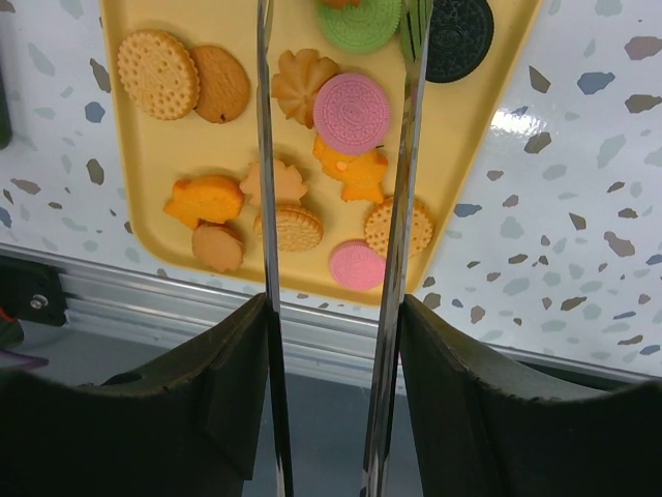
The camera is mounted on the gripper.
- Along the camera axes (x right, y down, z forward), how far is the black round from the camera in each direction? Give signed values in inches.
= (2.4, -4.5, 7.9)
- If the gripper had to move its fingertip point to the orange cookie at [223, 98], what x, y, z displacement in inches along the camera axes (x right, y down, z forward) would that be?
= (-2.6, -4.3, 3.5)
